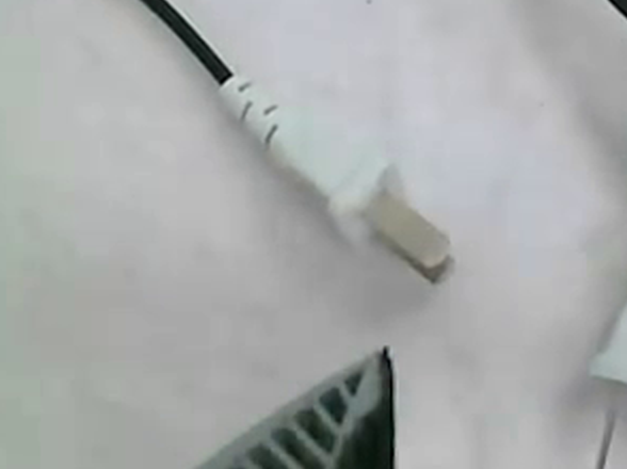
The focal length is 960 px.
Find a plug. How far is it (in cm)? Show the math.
Location: (357, 182)
Opposite edges: (319, 194), (368, 147)
Span in pixels = √((368 − 319)² + (194 − 147)²) = 68 px
Actual span ≈ 1.2 cm
Distance = focal length × actual span / span in pixels = 960 × 1.2 / 68 = 16.9 cm
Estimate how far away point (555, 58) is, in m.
0.179
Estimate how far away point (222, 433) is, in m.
0.180
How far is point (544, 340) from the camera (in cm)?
17.5
